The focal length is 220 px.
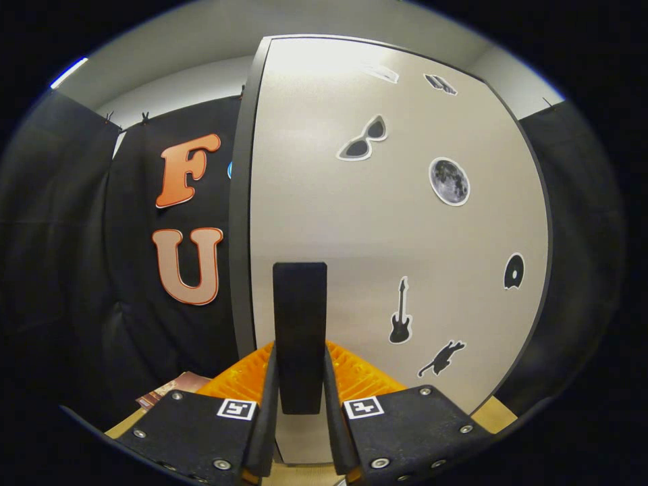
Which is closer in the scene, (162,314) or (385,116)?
(385,116)

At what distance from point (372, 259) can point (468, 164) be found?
0.458 feet

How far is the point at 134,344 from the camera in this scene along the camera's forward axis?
1.807 ft

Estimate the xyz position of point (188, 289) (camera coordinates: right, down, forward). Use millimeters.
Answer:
(-450, 178, 626)

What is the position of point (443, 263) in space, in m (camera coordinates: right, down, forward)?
(0.097, 0.018, 0.159)

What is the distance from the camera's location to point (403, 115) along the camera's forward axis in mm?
156

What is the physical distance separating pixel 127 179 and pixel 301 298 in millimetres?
967

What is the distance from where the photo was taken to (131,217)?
1.986 feet

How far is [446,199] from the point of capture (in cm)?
15.9

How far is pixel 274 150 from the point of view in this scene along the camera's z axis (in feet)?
0.49

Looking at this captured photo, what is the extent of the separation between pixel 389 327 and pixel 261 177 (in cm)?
16.2

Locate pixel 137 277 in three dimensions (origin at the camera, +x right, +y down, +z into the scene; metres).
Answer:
(-0.711, 0.143, 0.617)

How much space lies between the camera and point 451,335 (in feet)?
0.53

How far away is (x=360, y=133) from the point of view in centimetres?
15.3

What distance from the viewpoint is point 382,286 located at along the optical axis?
0.15 metres

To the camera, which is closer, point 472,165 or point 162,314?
point 472,165

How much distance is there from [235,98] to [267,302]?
96.1 centimetres

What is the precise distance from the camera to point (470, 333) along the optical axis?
164mm

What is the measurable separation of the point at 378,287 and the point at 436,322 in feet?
0.23

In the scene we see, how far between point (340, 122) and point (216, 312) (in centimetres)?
70.6
